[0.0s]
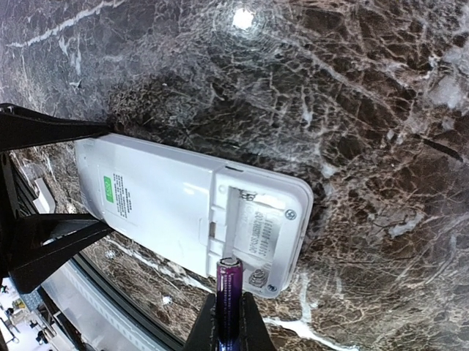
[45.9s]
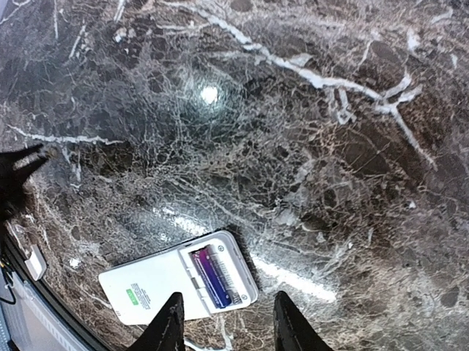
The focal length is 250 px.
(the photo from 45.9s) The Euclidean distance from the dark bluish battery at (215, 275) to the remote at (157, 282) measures 4.6 centimetres.
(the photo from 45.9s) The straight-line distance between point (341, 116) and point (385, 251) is 8.6 centimetres.
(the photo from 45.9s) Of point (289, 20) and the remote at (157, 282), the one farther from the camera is the remote at (157, 282).
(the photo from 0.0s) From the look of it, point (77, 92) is 14.4 centimetres from the camera.
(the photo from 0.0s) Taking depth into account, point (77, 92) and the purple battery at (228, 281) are 15.2 centimetres apart.
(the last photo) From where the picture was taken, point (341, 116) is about 13.1 centimetres away.
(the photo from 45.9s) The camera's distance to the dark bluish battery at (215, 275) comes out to 15.4 centimetres.
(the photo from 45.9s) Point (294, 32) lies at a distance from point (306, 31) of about 0.8 centimetres.
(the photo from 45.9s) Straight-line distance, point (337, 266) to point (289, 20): 15.8 centimetres.
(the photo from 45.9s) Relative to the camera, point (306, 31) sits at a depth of 13.2 centimetres.
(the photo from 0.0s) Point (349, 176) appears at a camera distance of 8.2 centimetres.
